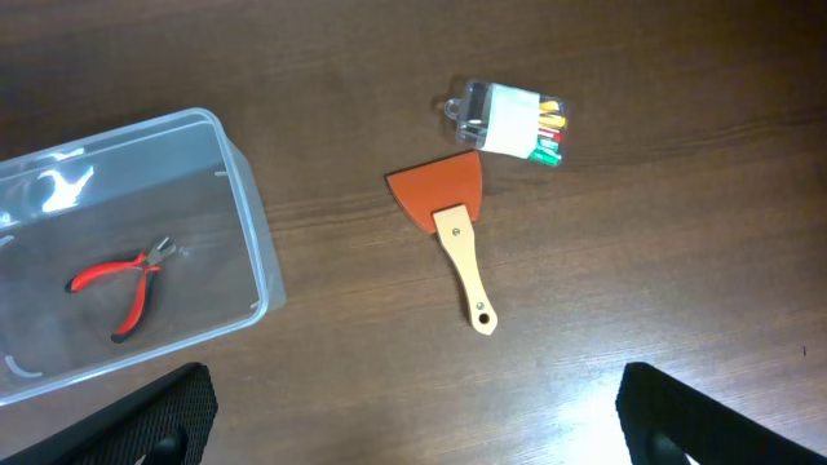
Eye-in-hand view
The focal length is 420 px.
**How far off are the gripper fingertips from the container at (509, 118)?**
0.370 meters

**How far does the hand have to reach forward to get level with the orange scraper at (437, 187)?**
0.342 meters

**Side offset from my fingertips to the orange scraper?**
right: 0.026 meters

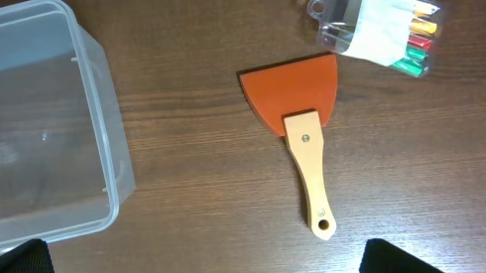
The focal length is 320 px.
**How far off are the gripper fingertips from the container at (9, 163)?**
0.336 meters

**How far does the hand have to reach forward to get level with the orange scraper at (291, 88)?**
0.248 meters

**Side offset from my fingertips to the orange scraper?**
right: 0.090 meters

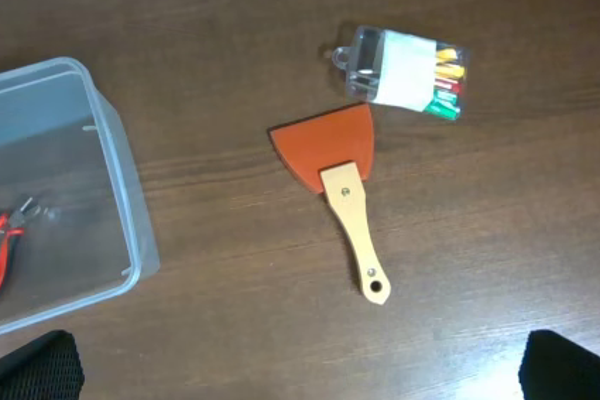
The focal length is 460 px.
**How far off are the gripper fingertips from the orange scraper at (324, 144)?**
0.350 meters

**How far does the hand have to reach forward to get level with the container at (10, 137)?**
0.341 meters

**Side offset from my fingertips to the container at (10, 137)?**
left: 0.273 meters

